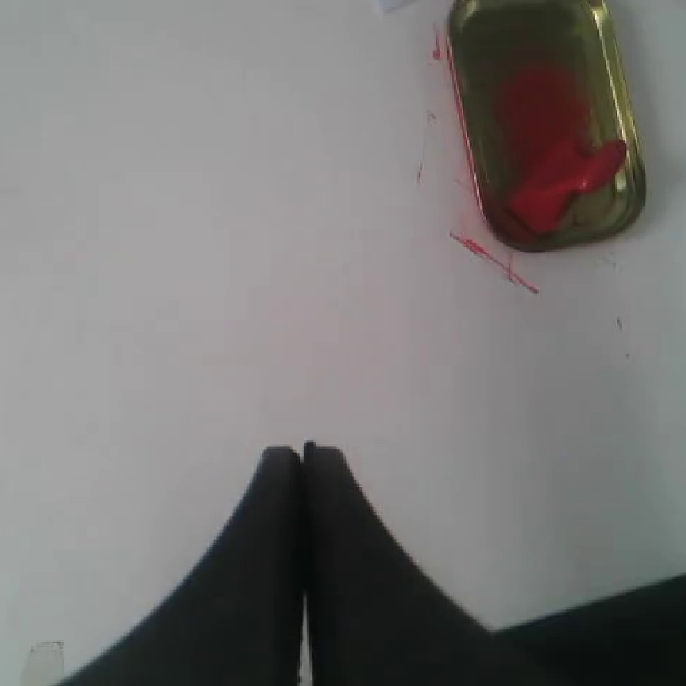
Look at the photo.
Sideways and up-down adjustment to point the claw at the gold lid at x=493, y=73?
Right: 0.10 meters, then up: 0.06 meters

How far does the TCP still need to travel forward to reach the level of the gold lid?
Roughly 0.26 meters

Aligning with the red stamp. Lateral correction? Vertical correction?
Right: 0.12 meters, then up: 0.02 meters

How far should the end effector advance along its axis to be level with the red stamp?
Roughly 0.21 meters

